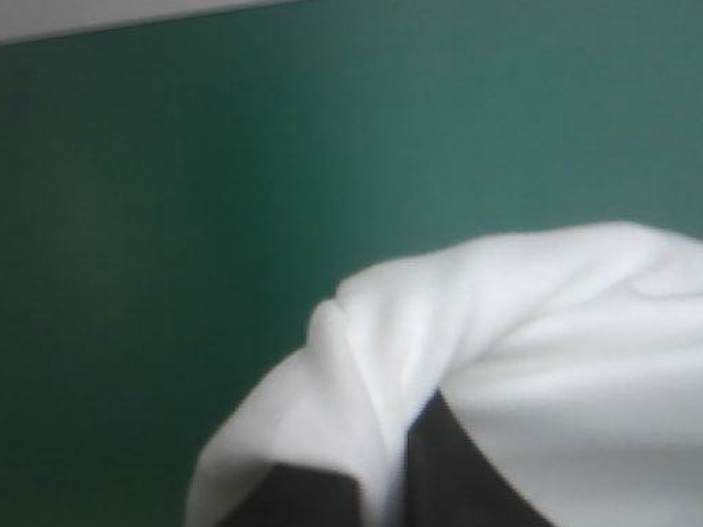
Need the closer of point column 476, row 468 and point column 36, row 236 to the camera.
Point column 476, row 468

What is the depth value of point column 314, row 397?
10.0 centimetres

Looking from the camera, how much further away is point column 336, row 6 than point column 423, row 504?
42.9 centimetres

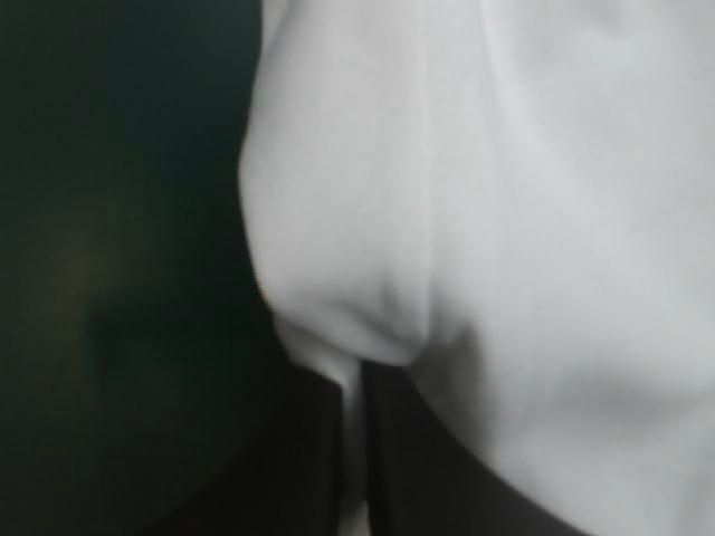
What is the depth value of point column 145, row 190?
10.2 centimetres

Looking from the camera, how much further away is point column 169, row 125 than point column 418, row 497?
3.4 centimetres

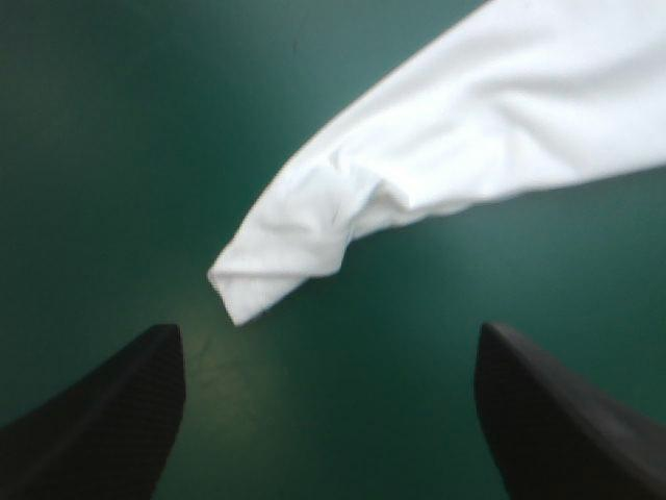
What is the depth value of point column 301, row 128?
27.0 centimetres

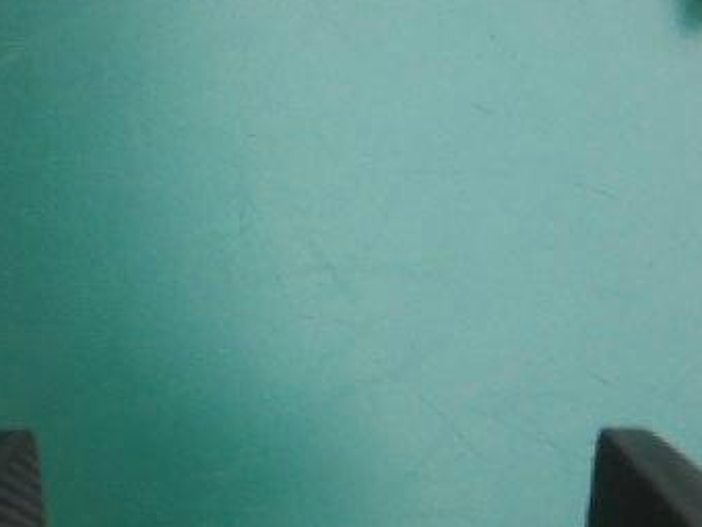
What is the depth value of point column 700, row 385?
31.7 centimetres

